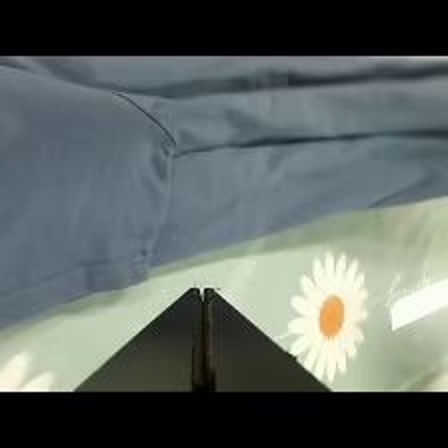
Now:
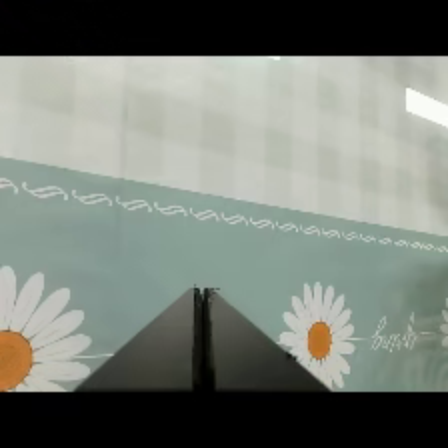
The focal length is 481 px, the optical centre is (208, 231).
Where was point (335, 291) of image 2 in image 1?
[347, 258]
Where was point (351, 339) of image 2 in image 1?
[365, 305]
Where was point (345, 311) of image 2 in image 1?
[358, 277]
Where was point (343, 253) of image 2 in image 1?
[356, 212]
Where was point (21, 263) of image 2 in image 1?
out of view
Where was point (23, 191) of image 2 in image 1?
out of view
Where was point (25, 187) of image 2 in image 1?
out of view
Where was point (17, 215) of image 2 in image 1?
out of view
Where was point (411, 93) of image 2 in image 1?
out of view
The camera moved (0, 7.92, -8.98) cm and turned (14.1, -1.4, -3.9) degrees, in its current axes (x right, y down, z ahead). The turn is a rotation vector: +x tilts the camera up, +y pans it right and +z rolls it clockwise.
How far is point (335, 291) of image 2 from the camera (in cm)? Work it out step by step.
In image 1: (347, 258)
Lens distortion: small
With the camera's turn undone = (347, 258) rotated by (-14.1, 1.4, 3.9) degrees = (361, 392)
Parallax in y = 392 - 291 = 101 px
Pixels from centre = 392 - 231 = 161 px
Depth = (focal length * move down - pixels from centre * move ahead) / parallax = (481 * 7.92 - 161 * (-8.98)) / 101 = (3809.52 - (-1445.78)) / 101 = 5255.3 / 101 = 52.0 cm
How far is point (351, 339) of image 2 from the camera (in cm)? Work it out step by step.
In image 1: (365, 305)
Lens distortion: small
With the camera's turn undone = (365, 305) rotated by (-14.1, 1.4, 3.9) degrees = (381, 447)
Parallax in y = 447 - 339 = 108 px
Pixels from centre = 447 - 231 = 216 px
Depth = (focal length * move down - pixels from centre * move ahead) / parallax = (481 * 7.92 - 216 * (-8.98)) / 108 = (3809.52 - (-1939.68)) / 108 = 5749.2 / 108 = 53.2 cm
